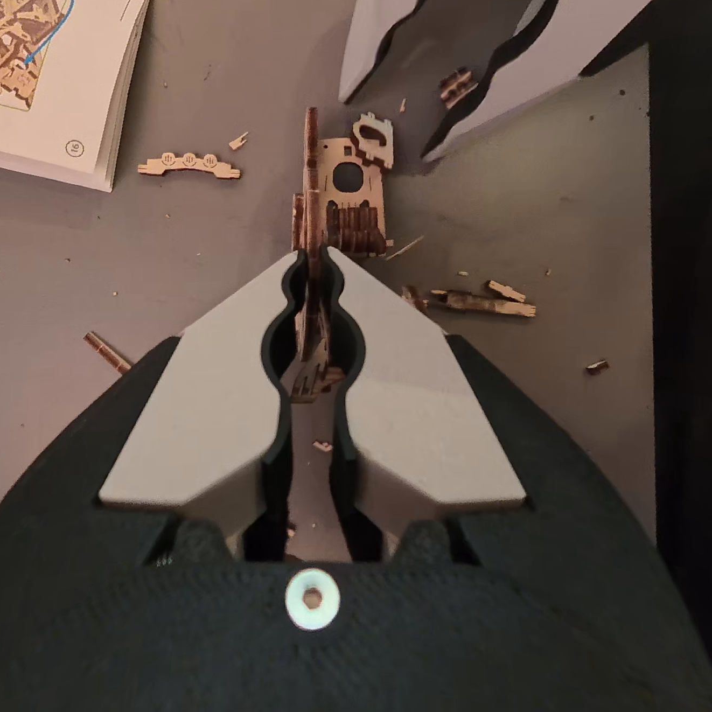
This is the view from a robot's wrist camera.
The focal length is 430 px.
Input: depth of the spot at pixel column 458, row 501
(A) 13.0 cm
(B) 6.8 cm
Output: B
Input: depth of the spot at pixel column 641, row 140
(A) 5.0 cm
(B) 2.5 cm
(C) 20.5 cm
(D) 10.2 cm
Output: C
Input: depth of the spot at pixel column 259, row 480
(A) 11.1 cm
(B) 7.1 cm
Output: B
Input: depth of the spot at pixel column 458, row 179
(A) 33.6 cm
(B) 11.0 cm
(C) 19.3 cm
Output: C
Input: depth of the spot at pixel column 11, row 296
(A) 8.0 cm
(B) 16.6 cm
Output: B
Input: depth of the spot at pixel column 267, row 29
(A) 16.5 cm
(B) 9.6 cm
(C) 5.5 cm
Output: A
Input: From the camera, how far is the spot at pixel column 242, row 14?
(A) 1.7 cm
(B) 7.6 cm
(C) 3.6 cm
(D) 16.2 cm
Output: D
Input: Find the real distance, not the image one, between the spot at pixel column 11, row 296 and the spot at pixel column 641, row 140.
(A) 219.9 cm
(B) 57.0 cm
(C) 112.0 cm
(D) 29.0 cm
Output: D
